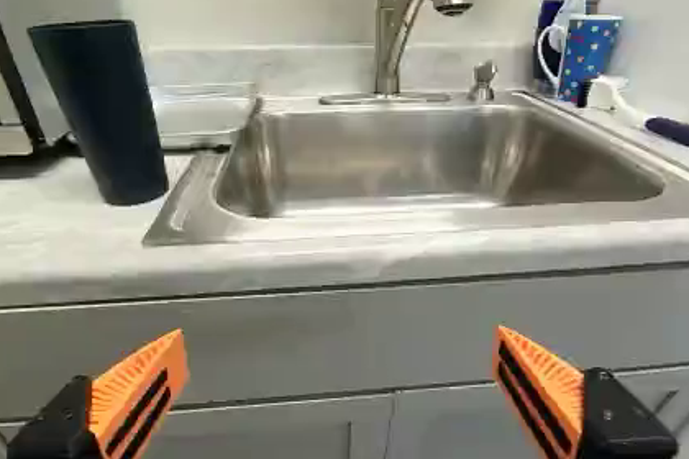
Question: If the wrist camera were aimed at the tall dark blue cup at <107, 113>, which way should it pan to aim at the blue dotted mug at <588, 48>, left or right?
Answer: Right

Question: If the tall dark blue cup at <107, 113> stays put and the faucet at <397, 25> is nudged so they separate, which way is the faucet at <397, 25> nudged, left or right, as the camera sees it?
Answer: Right

Question: Which side of the frame, right or left, would you cut away to lose the blue dotted mug at <588, 48> while keeping the faucet at <397, 25>?
Answer: Right

